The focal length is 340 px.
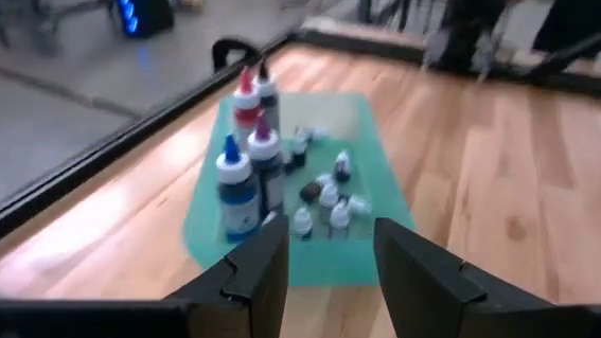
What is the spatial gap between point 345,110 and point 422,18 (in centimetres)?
225.3

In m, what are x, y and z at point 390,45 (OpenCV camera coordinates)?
(0.203, -0.279, 0.771)

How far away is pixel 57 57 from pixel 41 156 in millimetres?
1462

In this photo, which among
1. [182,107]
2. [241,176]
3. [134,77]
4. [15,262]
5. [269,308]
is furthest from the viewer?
[134,77]

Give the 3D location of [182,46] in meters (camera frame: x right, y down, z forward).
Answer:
(-1.042, -1.090, 3.072)

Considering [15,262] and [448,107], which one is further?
[448,107]

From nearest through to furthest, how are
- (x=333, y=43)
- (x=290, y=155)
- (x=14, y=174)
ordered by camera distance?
(x=290, y=155)
(x=333, y=43)
(x=14, y=174)

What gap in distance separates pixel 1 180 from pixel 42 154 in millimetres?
226

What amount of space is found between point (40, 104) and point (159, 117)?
7.587 feet

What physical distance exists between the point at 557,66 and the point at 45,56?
3.46 meters

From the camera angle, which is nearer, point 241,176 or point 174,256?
point 241,176

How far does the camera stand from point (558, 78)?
25.10 inches

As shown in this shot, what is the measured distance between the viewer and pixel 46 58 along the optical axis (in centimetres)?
281.6

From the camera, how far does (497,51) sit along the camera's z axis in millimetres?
682

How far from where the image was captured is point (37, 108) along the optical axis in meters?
2.21

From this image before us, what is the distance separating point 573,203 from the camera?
1.303ft

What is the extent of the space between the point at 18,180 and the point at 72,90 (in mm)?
959

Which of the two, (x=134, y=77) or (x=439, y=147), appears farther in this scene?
(x=134, y=77)

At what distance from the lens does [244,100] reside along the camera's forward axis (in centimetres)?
38.9

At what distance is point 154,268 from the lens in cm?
32.1

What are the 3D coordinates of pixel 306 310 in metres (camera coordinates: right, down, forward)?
(0.006, 0.122, 0.291)

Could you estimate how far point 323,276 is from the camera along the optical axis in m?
0.29

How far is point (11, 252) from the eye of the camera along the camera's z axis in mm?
331
